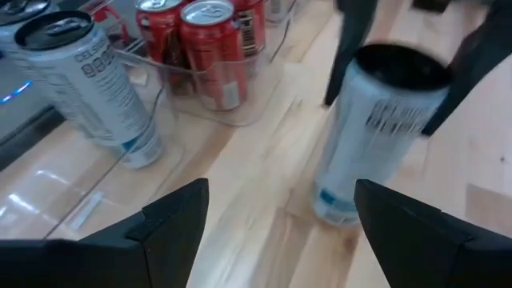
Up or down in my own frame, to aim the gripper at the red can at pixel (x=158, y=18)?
Up.
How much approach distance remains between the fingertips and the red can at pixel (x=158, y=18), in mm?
211 mm.
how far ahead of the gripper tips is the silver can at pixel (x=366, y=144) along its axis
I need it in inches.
2.2 in.
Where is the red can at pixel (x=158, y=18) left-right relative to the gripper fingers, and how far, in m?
0.118 m to the left.
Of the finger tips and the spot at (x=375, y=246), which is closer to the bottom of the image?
The spot at (x=375, y=246).
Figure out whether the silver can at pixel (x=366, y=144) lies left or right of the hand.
Right.
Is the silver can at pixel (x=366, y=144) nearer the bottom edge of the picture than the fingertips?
No.
